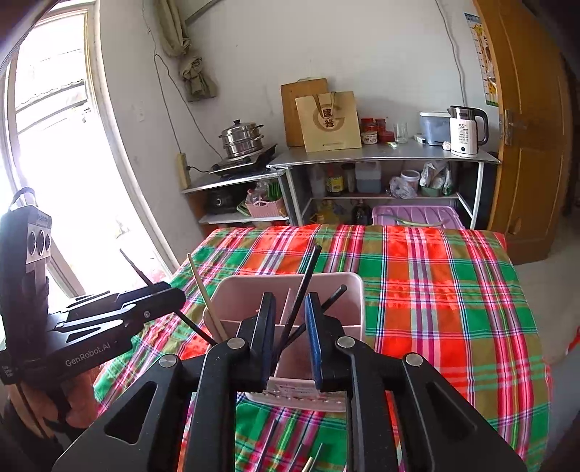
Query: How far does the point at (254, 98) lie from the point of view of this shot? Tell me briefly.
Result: 1.30 m from the camera.
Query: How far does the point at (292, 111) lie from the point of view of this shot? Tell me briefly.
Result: 1.26 m from the camera.
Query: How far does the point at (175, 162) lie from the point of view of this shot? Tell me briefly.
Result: 1.26 m from the camera.
